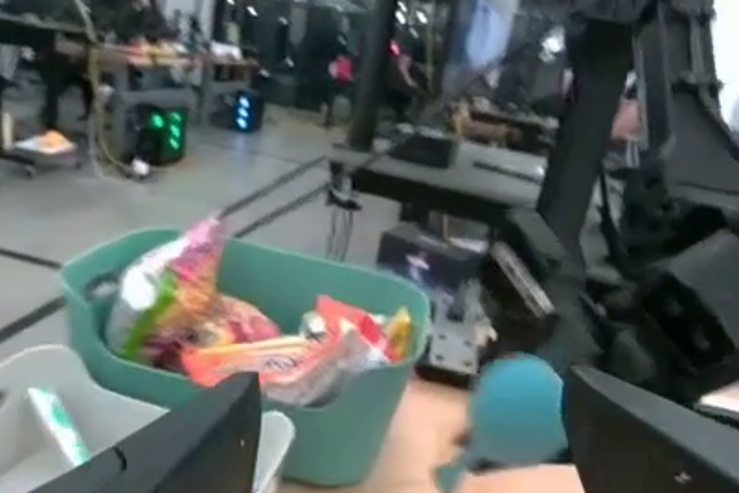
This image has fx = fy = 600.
(1) Find the gripper displacement, left-right and up-down in the camera view, that aligns it with the white plastic bin at (2, 442). Give it in cm. Reply in plain English.
Solution: Shift 24.2 cm left and 17.7 cm down.
(2) Quick check: fingertips to the white plastic bin at (2, 442), along the approach axis, how far, in cm? Reply in plain English.
Solution: 23.4 cm or so.
